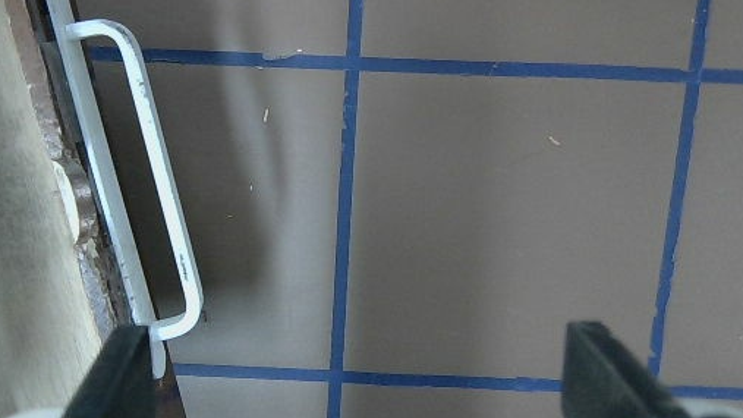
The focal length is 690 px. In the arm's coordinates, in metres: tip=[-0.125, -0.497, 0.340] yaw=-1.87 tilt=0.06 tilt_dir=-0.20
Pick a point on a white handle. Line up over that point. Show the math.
White handle: pixel (69, 33)
Going straight down, the gripper lands at: (338, 158)
Gap right in the image ≈ -0.129 m
Gap up in the image ≈ 0.083 m
Image right, in the arm's axes = (cos(yaw), sin(yaw)) = (cos(-1.87), sin(-1.87)) = (-0.295, -0.956)
Image up, in the arm's axes = (-sin(yaw), cos(yaw)) = (0.956, -0.295)
Move = gap right × image right + gap up × image up = -0.129 × (-0.295, -0.956) + 0.083 × (0.956, -0.295) = (0.117, 0.099) m
New position = tip + move = (-0.125, -0.497) + (0.117, 0.099) = (-0.008, -0.398) m
Distance to move = √(0.117² + 0.099²) = 0.153 m
Lined up already (within 0.02 m)? 0.153 ≥ 0.02, so no
